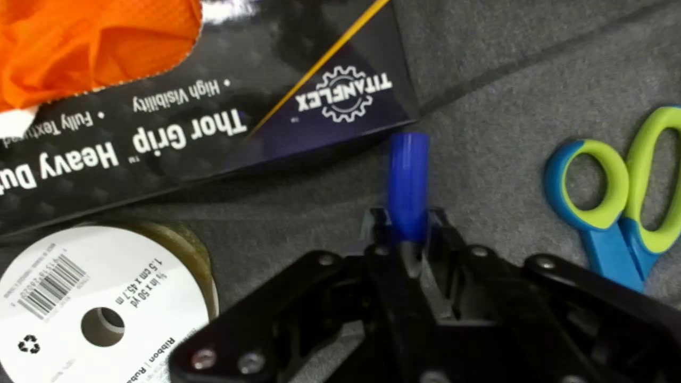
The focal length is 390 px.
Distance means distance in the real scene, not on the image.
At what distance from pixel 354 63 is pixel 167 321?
0.149 meters

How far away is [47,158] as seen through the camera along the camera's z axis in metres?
0.138

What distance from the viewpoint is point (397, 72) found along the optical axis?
0.482 ft

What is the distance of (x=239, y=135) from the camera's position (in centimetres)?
14.5

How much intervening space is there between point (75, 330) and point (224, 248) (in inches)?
3.05

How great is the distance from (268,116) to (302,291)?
7.0 centimetres

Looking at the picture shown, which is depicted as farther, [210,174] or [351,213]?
[351,213]

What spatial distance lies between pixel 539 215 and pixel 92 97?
0.722 ft

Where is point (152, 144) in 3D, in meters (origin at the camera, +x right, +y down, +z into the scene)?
(-0.068, -0.018, 0.142)

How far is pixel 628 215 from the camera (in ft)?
0.706

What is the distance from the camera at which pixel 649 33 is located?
0.213 metres

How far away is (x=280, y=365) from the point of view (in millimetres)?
93

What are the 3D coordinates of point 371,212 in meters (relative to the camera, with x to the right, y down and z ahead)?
(0.013, 0.008, 0.160)

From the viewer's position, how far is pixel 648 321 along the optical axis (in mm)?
95

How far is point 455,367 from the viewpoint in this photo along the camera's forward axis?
0.073 m

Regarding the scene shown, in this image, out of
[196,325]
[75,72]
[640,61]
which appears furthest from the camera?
[640,61]

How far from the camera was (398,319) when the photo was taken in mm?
88

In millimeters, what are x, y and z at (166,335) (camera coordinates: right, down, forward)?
(-85, 70, 191)

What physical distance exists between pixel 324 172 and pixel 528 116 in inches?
4.51

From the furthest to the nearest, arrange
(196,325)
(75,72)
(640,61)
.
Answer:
(640,61), (196,325), (75,72)

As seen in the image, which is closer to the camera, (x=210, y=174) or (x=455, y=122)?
(x=210, y=174)

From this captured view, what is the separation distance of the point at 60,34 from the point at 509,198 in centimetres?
21.4

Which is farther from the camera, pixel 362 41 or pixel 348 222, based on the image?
pixel 348 222
